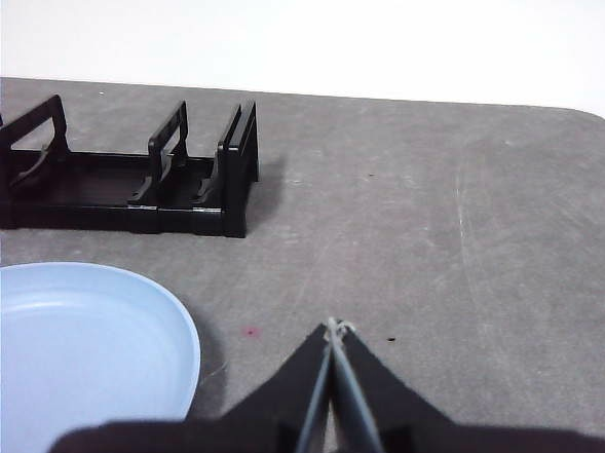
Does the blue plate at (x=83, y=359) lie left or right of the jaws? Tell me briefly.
Hmm, left.
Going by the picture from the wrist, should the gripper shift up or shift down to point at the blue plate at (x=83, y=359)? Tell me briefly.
Move the hand down.
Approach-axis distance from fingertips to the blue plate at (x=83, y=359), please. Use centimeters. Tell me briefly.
It's 11.0 cm.
